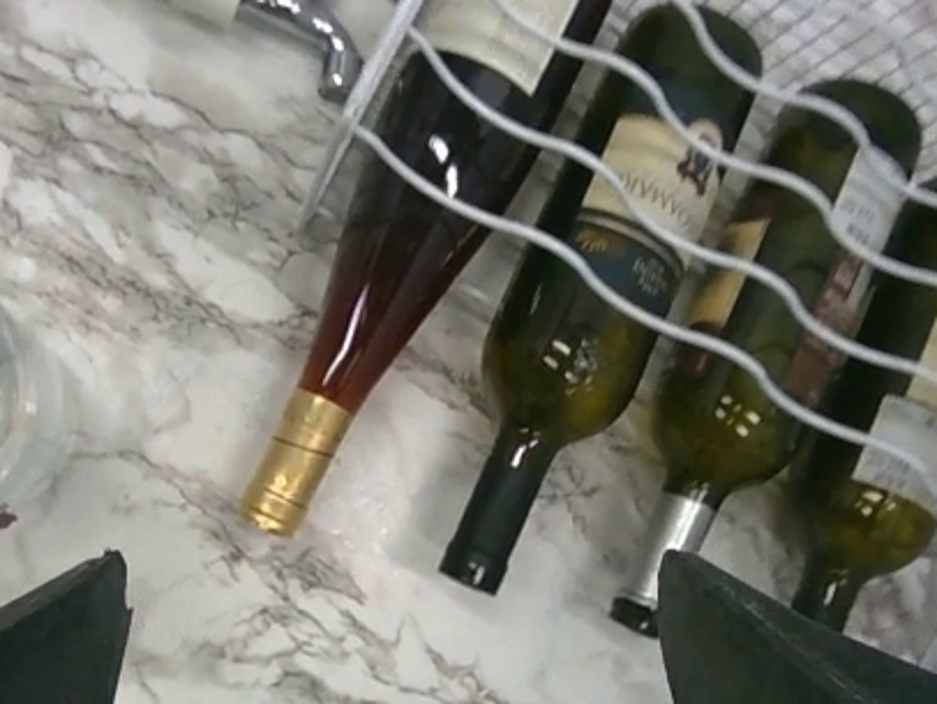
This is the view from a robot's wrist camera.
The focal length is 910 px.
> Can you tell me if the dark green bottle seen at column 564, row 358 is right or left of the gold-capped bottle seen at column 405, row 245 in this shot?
right
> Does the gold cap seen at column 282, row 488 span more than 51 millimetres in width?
No.
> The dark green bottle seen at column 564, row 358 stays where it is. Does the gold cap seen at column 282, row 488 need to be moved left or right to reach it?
right
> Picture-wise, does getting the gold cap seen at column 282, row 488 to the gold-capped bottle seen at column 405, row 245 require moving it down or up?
up
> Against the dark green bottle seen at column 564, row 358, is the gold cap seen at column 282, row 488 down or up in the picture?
down
